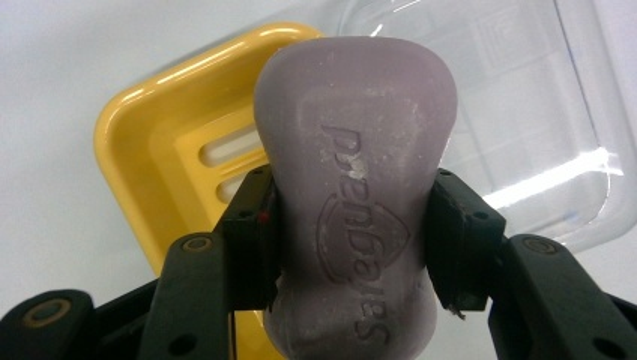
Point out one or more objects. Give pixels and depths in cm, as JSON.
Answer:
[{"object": "dish", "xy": [150, 158], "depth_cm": 13.1}, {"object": "purple soap", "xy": [353, 195], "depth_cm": 7.6}]

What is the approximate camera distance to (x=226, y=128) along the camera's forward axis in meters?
0.138

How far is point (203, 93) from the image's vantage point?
0.122 metres

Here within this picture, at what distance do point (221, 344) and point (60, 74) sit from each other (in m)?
0.157

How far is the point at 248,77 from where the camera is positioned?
123mm

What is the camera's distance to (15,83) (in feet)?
0.476

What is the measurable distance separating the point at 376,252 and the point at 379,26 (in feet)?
0.340

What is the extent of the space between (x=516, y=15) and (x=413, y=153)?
0.108m

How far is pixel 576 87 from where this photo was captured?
14.2cm

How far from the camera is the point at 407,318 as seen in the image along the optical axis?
0.081 metres

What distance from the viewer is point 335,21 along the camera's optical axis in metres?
0.139

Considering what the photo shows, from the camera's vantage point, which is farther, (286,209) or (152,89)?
(152,89)

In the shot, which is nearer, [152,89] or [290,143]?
[290,143]

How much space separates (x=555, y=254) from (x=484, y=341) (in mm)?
124

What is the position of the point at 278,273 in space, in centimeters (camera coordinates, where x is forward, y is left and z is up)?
(8.4, 1.0, -2.4)

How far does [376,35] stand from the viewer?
0.139m

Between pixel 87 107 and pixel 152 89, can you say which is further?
pixel 87 107

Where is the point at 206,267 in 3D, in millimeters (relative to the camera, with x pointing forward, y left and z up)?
(63, 22, -17)
